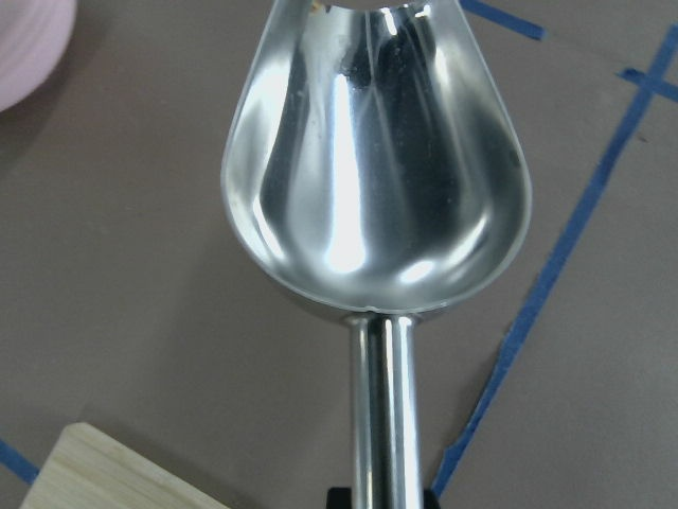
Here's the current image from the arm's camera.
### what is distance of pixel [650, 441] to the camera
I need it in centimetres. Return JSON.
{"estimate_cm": 26.5}

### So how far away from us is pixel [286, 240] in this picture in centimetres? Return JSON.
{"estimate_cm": 17.7}

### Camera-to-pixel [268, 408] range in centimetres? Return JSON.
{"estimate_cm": 28.8}

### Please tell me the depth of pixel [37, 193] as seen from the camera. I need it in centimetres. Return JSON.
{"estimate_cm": 33.3}

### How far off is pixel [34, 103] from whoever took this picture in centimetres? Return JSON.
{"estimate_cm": 34.9}

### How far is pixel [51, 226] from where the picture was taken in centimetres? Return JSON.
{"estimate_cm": 32.7}

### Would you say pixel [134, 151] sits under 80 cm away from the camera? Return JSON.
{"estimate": true}

